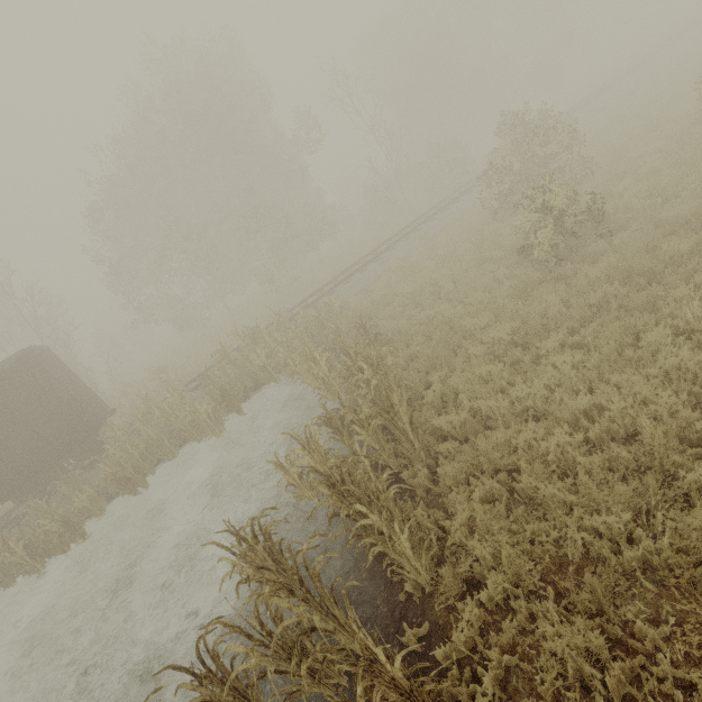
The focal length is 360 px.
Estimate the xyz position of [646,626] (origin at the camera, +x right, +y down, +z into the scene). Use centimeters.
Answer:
(270, 252, 324)

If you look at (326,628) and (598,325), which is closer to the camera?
(326,628)

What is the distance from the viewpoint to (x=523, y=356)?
7.00 metres

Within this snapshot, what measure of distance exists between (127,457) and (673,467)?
45.3ft

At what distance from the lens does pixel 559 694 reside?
133 inches

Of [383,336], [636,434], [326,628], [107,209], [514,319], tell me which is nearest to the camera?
[326,628]

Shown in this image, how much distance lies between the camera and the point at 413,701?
3.21 meters

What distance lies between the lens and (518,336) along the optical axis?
24.8ft

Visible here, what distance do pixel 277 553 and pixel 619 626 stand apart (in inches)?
171

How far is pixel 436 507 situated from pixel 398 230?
65.8ft

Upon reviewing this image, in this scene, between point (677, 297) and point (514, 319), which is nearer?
point (677, 297)

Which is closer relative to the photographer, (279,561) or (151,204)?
(279,561)

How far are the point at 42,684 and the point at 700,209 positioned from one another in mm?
17000

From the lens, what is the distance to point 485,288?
10.5 m

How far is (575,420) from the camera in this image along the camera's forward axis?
5.56 metres

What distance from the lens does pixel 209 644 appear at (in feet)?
19.5

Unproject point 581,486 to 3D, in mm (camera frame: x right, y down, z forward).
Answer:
(2751, 1626, 4257)

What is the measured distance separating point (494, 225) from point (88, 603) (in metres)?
17.0

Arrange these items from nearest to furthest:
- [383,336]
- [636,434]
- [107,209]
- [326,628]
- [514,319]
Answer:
[326,628] < [636,434] < [514,319] < [383,336] < [107,209]

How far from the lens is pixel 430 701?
3281mm

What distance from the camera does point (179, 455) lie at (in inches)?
516
